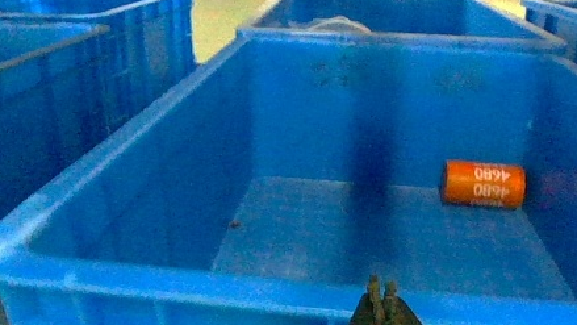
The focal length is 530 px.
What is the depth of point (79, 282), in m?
0.16
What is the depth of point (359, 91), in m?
0.54
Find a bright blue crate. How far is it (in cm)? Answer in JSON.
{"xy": [301, 7], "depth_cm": 94.1}
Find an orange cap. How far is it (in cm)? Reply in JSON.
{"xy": [471, 182], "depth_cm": 53.2}
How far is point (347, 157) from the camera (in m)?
0.57
